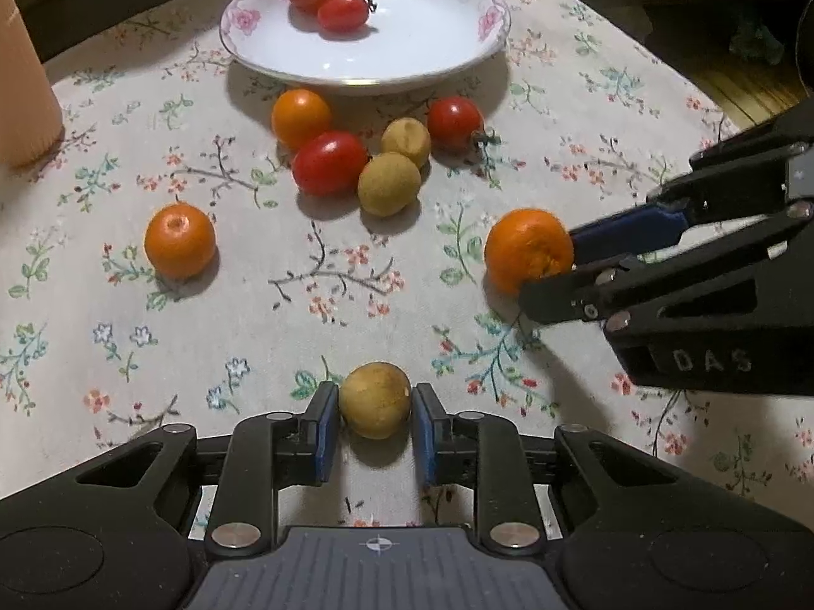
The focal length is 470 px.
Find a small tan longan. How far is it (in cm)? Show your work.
Position in the image: (376, 408)
Edges: (375, 362), (375, 440)
Apparent size = 440 - 362 = 78 px
Real size: about 2.5 cm
Distance = focal length * real size / apparent size = 470 * 2.5 / 78 = 15.1 cm
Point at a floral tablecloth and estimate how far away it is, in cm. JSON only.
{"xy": [63, 339], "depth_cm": 17.9}
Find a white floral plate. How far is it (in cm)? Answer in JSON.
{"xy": [417, 48], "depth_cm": 27.8}
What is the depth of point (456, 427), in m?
0.11
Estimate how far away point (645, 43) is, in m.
0.76
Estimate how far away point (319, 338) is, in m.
0.19
